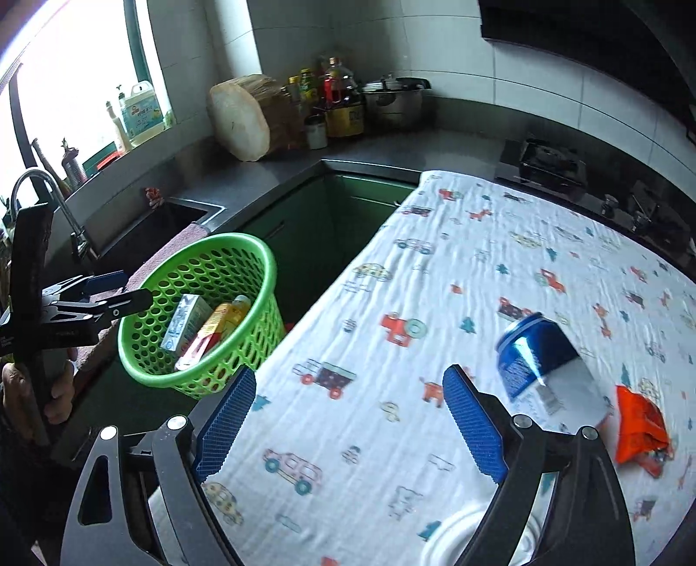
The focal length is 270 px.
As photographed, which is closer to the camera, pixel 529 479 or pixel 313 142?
pixel 529 479

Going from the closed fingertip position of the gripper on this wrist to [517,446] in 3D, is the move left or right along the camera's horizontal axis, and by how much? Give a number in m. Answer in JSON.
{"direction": "right", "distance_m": 0.050}

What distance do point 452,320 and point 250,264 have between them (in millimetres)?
312

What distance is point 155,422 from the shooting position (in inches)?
16.99

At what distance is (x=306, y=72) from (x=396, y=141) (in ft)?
1.357

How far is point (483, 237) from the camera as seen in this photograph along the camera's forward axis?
32.9 cm

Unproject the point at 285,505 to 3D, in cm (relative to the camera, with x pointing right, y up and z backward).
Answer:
(-4.8, -16.2, -15.7)

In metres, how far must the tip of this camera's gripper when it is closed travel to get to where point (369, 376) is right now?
0.104

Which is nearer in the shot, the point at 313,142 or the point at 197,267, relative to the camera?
the point at 197,267

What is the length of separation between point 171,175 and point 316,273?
64.7 cm

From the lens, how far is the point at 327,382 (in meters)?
0.228

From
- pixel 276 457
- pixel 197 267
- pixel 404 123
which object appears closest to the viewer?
pixel 276 457

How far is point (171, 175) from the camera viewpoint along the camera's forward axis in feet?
2.409

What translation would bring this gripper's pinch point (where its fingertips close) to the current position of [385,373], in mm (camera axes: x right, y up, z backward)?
(32, -31, -96)

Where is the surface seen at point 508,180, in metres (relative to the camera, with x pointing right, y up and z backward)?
(0.352, 0.253, -0.470)

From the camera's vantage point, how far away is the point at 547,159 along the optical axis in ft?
1.594

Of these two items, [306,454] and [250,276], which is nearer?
[306,454]

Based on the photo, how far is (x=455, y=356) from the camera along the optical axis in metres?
0.225

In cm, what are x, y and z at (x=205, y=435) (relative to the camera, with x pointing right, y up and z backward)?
(-4.3, -4.2, -6.5)

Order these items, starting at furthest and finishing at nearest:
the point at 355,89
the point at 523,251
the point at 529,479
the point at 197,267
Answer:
the point at 355,89
the point at 197,267
the point at 523,251
the point at 529,479

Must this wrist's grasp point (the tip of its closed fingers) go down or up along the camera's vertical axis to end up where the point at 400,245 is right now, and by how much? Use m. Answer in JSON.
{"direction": "up", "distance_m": 0.102}

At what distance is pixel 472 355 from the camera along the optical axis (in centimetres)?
22.2

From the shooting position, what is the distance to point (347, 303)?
0.938ft

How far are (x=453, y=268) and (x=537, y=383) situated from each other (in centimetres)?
18.2

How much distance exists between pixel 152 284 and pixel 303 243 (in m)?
0.432

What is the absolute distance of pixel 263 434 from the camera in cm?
20.0

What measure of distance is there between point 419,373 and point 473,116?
38.01 inches
